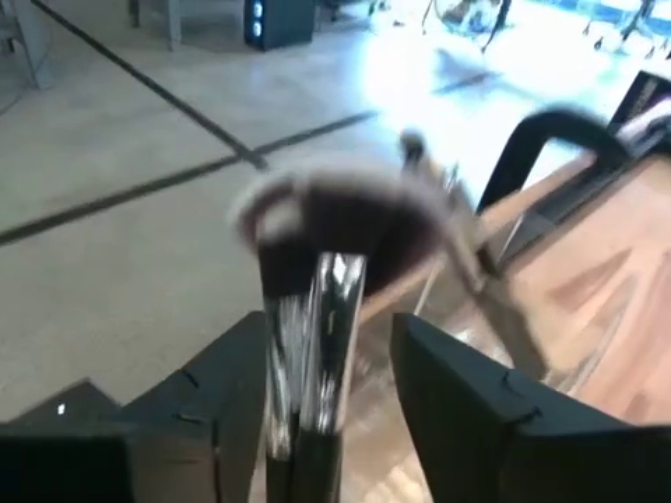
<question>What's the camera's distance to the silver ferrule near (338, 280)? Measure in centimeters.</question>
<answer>I'd say 12.3 centimeters.</answer>
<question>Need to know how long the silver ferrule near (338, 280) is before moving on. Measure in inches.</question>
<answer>1.9 inches or so.</answer>
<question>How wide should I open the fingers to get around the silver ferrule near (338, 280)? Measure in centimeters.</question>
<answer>I'd say 1.2 centimeters.</answer>
